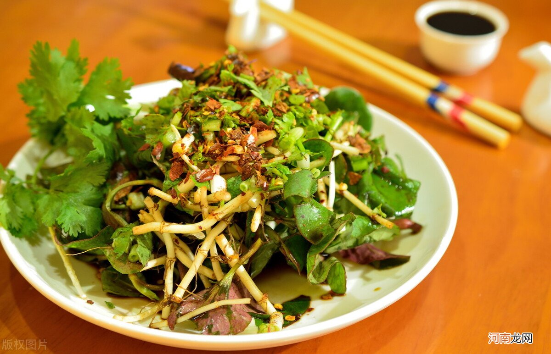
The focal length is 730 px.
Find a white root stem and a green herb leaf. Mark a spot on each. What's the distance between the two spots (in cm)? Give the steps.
White root stem: at (169, 254), depth: about 33.1 cm
Green herb leaf: at (107, 91), depth: about 38.3 cm
Offset across the image: about 9.0 cm
Depth offset = 38.3 - 33.1 = 5.2 cm
Straight-line distance = sqrt(offset across the image^2 + depth offset^2) = sqrt(9.0^2 + 5.2^2) = 10.4 cm
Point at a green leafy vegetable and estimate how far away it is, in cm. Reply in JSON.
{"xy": [350, 104], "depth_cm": 40.2}
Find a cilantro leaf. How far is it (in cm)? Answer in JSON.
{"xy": [52, 87], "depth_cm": 38.3}
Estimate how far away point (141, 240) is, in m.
0.327
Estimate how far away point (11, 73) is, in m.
0.519
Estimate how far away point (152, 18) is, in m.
0.609
